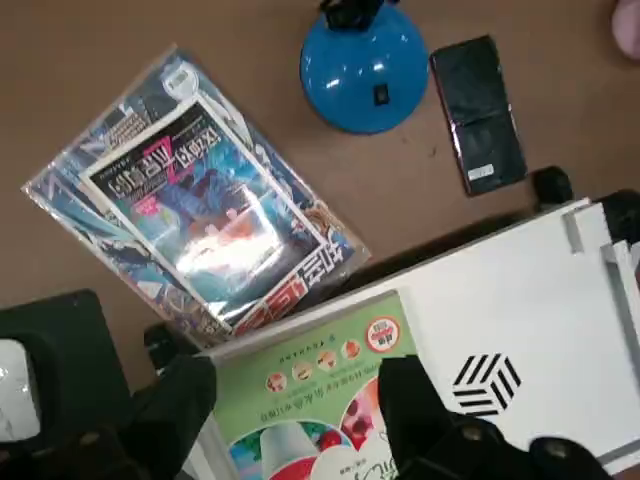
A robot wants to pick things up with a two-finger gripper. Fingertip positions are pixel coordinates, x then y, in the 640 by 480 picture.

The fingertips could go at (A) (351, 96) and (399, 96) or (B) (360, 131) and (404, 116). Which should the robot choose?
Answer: A

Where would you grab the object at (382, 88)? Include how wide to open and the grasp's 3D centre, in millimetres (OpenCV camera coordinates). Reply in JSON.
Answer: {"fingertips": [[359, 104], [391, 96]], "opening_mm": 36, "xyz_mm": [56, -155, 417]}

